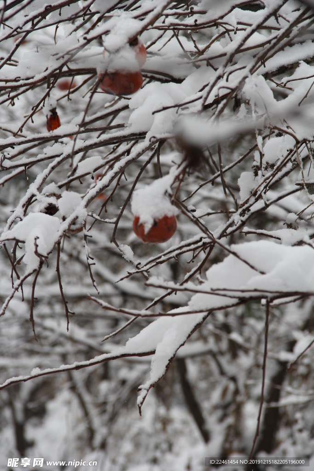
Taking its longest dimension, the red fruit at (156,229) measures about 53 mm.
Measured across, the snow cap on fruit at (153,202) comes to 54 mm.
